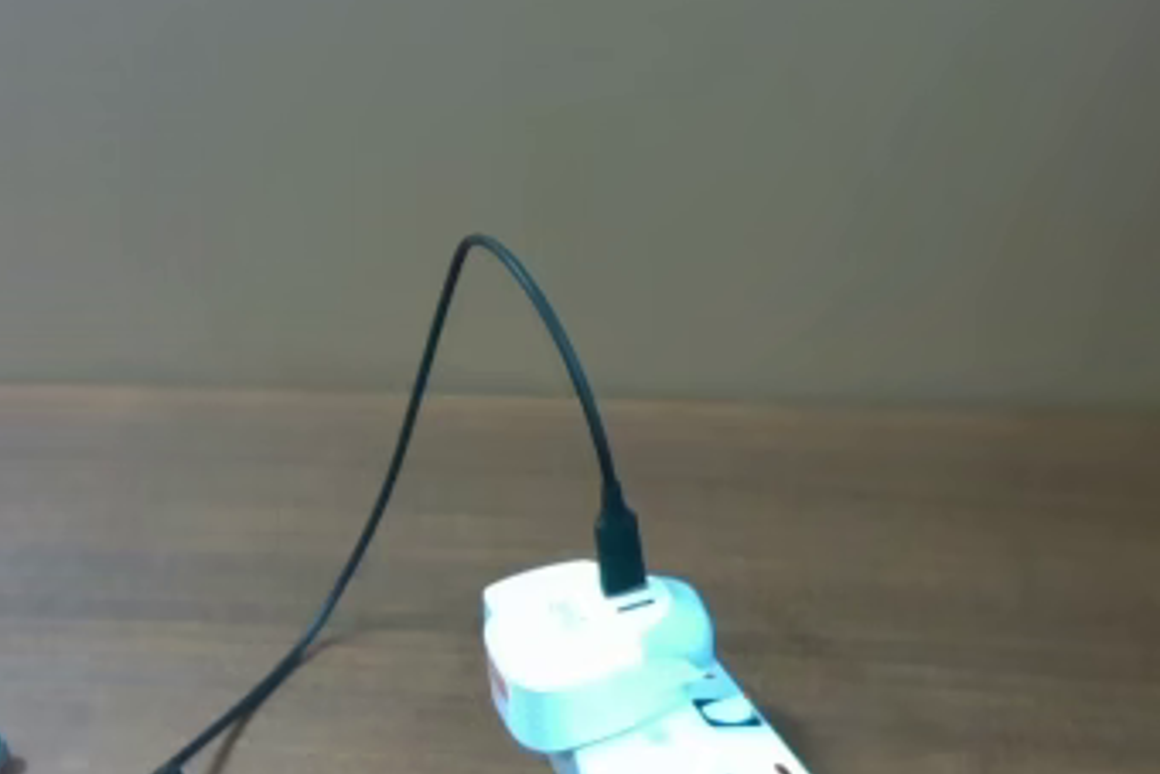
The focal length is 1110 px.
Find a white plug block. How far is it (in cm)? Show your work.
Location: (595, 659)
Edges: (494, 679), (704, 609)
Apparent size = √((704 - 494)² + (679 - 609)²) = 221 px
Actual size ≈ 6.9 cm
Depth = focal length · actual size / apparent size = 1110 · 6.9 / 221 = 34.7 cm
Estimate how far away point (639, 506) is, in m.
0.534
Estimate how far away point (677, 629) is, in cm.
34.8
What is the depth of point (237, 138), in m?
0.602
